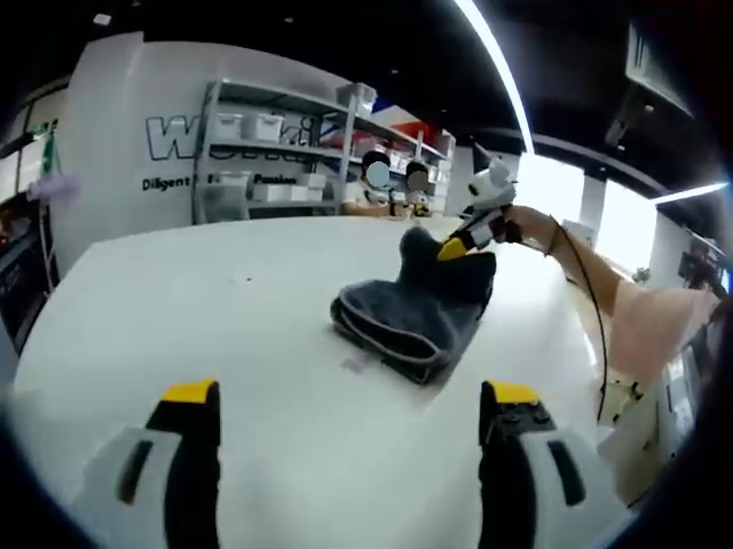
Is the distance from the camera to the surface at (275, 166) greater than the distance to the surface at (428, 363)? Reply YES or NO. YES.
Is the distance from the camera to the surface at (308, 181) greater than the distance to the surface at (552, 356)? Reply YES or NO. YES.
Is the distance from the camera to the surface at (360, 188) greater than the distance to the surface at (370, 324)? Reply YES or NO. YES.
Find the distance between the surface at (370, 324) and the surface at (428, 363). (in metres) Round it. Approximately 0.08 m.
Determine whether the surface at (336, 343) is positioned at a distance of less than 0.2 m from the camera. Reply YES or NO. NO.
Using depth, how far is the surface at (308, 181) from the surface at (275, 166)? (in metres) Round it. Approximately 0.54 m.
Please give distance of the surface at (336, 343) from the surface at (360, 188). (in metres) Round it. Approximately 1.61 m.
